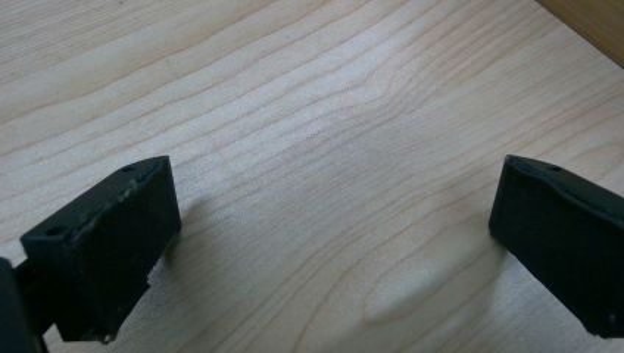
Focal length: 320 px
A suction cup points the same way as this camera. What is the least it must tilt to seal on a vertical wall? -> 68 deg
